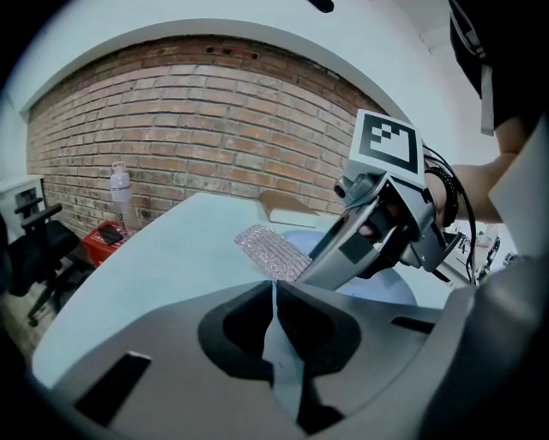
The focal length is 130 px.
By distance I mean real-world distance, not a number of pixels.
Between point (295, 158) and point (186, 217), what's the distance?

47.5 cm.

i need the depth for point (166, 252)

15.7 cm.

Check whether the distance from the camera to point (295, 258) is below 7 cm. Return a boolean.

False

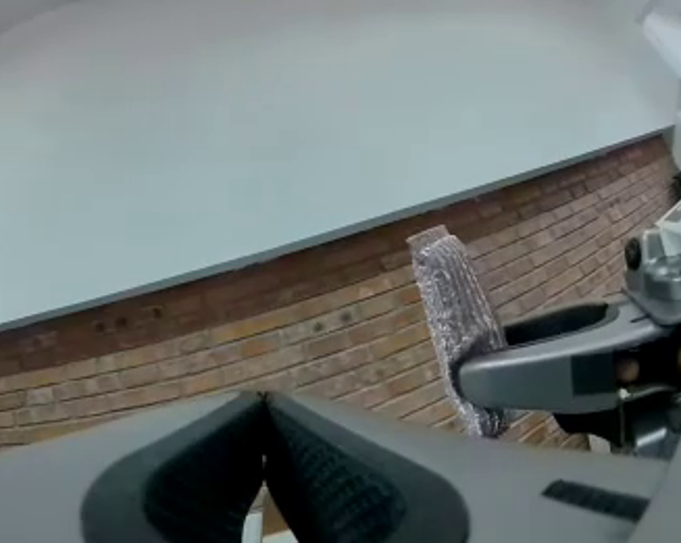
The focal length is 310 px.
Between point (486, 117) and point (382, 383), what's the distance?

108.2 cm.

i need the depth for point (200, 34)

105.9 cm.

Check whether the distance from the camera to point (534, 138) is below 300 cm. Return a boolean.

True

